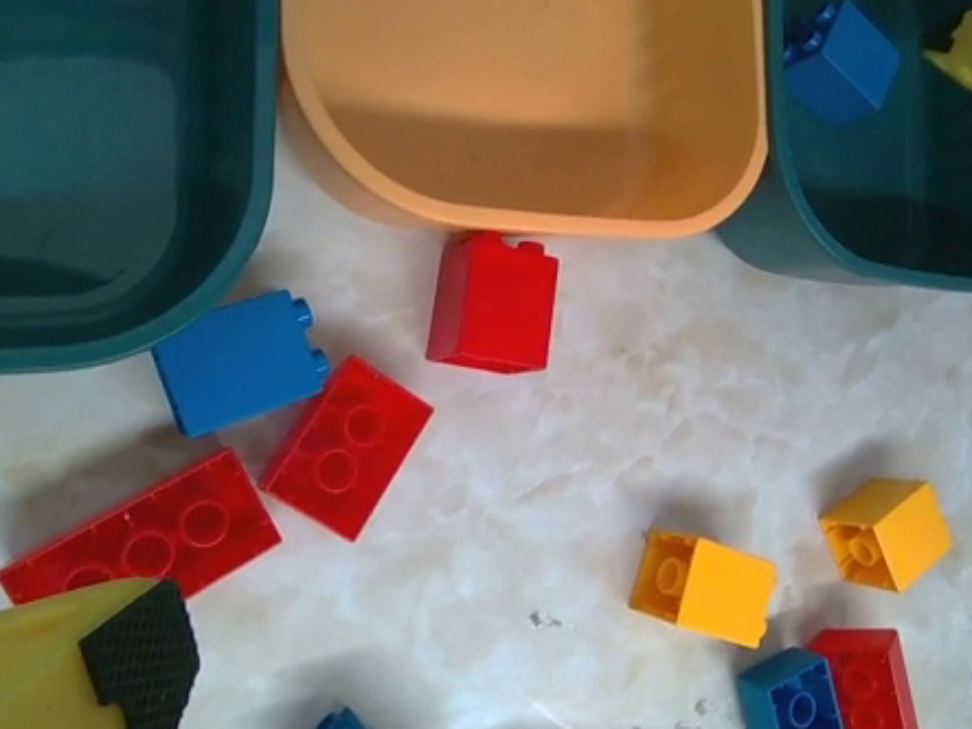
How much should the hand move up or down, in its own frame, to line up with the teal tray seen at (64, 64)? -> Up by 2.7 centimetres
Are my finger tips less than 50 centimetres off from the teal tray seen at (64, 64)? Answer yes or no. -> Yes
